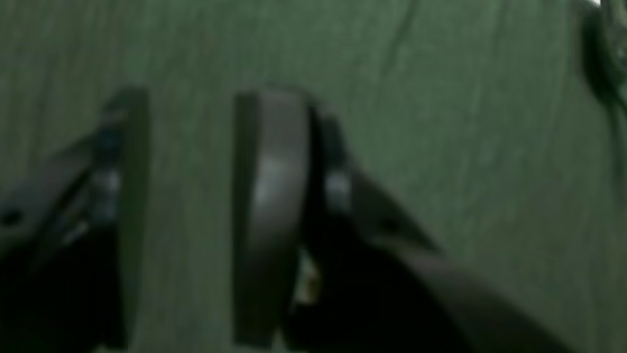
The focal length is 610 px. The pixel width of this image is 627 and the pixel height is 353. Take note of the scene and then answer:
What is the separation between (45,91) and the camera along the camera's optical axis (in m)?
0.17

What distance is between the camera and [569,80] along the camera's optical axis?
0.40m

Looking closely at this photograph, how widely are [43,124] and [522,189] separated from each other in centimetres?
27.4

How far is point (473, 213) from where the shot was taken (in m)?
0.33

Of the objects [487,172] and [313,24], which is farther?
[487,172]

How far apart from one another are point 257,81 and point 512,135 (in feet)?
0.58

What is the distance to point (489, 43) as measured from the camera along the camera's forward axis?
1.098ft

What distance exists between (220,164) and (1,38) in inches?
3.42

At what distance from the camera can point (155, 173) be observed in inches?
7.89

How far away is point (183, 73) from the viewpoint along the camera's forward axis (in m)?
0.21

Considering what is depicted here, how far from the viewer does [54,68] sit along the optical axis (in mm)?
174

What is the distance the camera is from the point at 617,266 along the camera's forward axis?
45.5cm

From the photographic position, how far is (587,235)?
42.2cm

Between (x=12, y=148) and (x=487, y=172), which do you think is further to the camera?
(x=487, y=172)

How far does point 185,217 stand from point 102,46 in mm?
65

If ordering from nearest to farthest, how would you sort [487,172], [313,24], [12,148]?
[12,148], [313,24], [487,172]

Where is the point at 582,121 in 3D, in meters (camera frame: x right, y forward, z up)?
(0.163, 0.409, 0.035)

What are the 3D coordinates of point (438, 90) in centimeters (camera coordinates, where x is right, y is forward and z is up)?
(5.8, 30.7, 4.2)

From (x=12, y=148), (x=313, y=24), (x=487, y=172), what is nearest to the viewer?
(x=12, y=148)

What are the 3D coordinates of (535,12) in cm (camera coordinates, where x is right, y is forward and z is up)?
(12.2, 36.5, 9.2)

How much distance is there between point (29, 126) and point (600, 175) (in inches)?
14.64

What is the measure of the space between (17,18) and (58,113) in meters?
0.03
